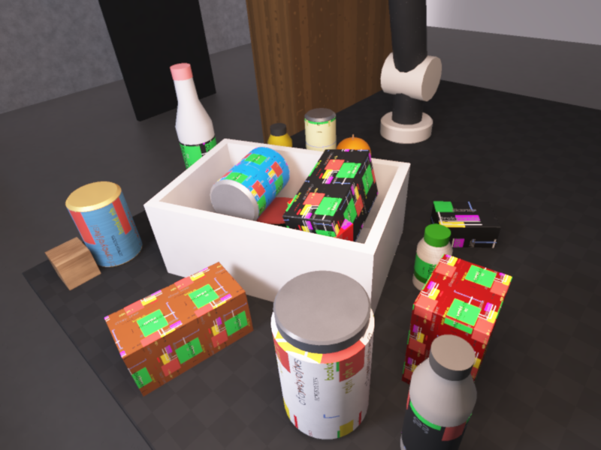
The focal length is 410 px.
Seen from the camera, the block at pixel 73,262 lies at a depth of 0.565 m.
Of the box at pixel 334,194 and the can at pixel 104,223, the one sitting further away is the can.
As for the point at 168,181 and the bottle at pixel 430,253, the farther away is the point at 168,181.
Between the point at 167,265 and the point at 559,424, the one that lies farther from the camera is the point at 167,265.
By my estimate, the point at 117,223 is 0.577 m from the camera.
The photo places the point at 258,168 at a depth of 0.553 m.
Relative to the camera, the point at 404,73 sits at a depth of 0.796 m.
